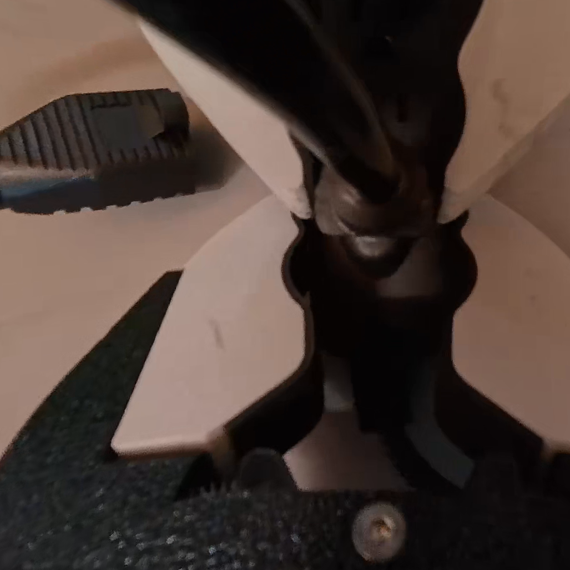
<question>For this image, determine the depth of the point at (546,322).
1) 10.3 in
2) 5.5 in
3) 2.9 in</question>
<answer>3</answer>
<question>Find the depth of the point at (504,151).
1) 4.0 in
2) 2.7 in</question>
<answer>2</answer>
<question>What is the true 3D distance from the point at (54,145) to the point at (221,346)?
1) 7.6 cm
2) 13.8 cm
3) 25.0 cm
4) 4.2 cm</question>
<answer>1</answer>
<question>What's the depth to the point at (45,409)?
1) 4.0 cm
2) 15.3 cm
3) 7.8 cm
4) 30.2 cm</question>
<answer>3</answer>
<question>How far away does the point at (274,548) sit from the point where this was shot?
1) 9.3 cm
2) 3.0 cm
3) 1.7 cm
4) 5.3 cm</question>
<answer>4</answer>
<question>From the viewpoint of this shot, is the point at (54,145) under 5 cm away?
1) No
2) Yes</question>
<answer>1</answer>
